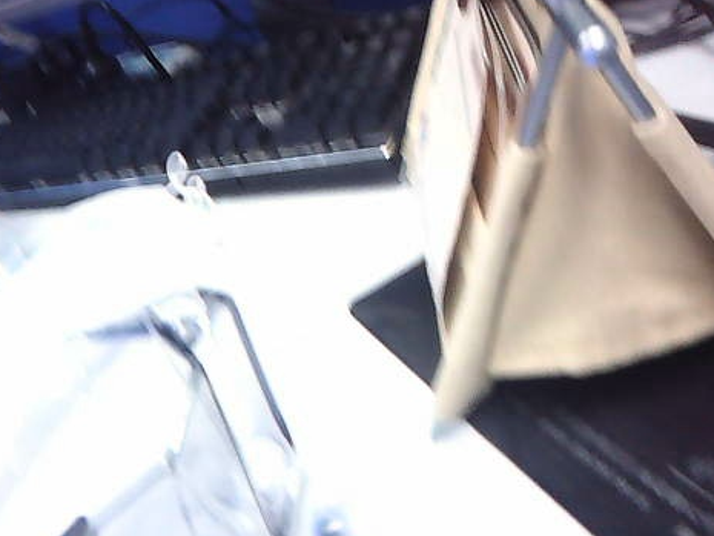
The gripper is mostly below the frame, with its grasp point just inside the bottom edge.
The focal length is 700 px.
Need depth of the keyboard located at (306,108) from the camera. (Unit: cm)
43.9
Does the keyboard lie left or right of the jaws?
right
